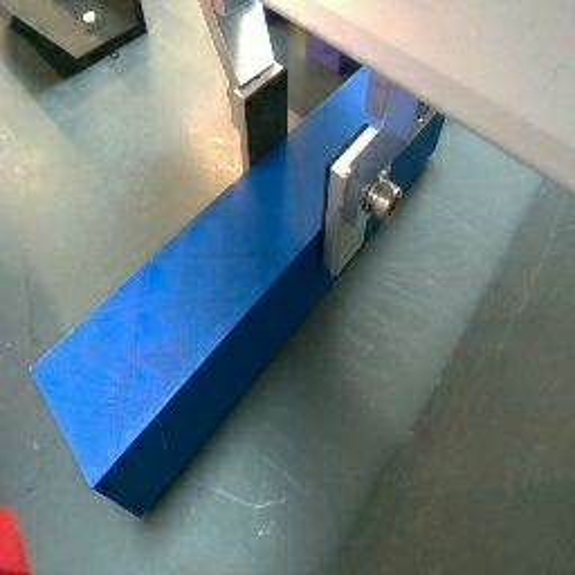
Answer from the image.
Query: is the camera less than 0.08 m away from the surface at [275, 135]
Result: No.
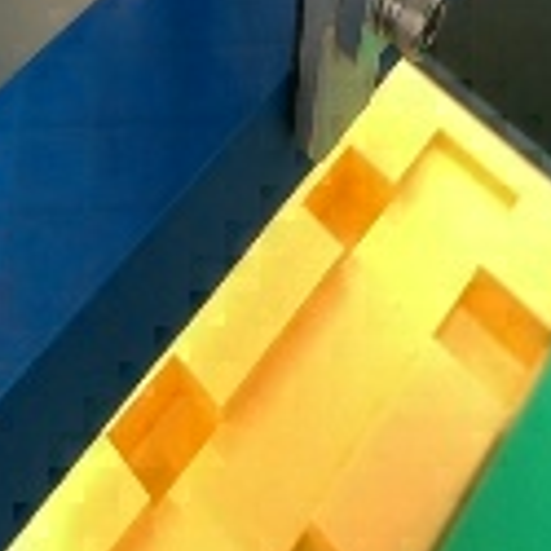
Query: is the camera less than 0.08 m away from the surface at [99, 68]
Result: No.
